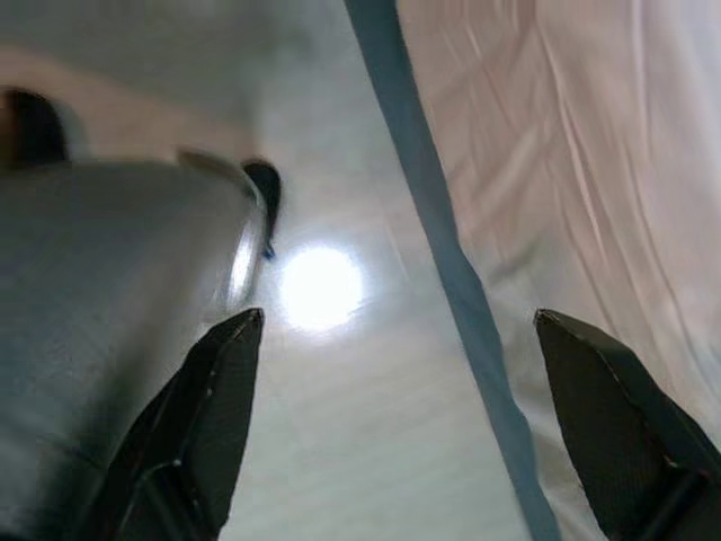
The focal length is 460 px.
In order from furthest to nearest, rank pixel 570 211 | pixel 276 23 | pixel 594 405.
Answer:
pixel 276 23, pixel 570 211, pixel 594 405

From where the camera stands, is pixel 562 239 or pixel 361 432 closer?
pixel 562 239

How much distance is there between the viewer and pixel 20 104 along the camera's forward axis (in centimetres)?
53.0

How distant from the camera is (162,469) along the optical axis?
6.6 cm

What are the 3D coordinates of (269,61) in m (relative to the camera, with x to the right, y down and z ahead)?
(-0.117, -0.256, 0.571)

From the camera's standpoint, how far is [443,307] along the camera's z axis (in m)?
0.684

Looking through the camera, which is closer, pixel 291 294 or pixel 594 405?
pixel 594 405

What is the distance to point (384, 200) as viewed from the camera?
631 millimetres

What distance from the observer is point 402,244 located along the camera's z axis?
64.9cm

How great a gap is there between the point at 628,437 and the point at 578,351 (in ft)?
0.066

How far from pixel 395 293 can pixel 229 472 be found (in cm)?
58.7

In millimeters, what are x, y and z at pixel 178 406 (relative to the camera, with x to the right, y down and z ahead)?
(-30, 23, 75)

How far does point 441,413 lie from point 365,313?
211mm

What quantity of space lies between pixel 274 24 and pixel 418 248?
1.145ft

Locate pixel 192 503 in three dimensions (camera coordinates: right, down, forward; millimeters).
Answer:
(-27, 38, 71)

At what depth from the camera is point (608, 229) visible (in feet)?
0.738

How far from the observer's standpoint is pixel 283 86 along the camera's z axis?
57.9 cm

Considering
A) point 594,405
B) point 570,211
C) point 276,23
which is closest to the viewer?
point 594,405

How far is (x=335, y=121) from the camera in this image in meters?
0.601

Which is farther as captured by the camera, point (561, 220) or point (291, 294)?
point (291, 294)

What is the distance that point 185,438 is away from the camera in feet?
0.228

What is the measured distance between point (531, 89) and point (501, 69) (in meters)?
0.024

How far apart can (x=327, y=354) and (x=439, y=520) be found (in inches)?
14.52
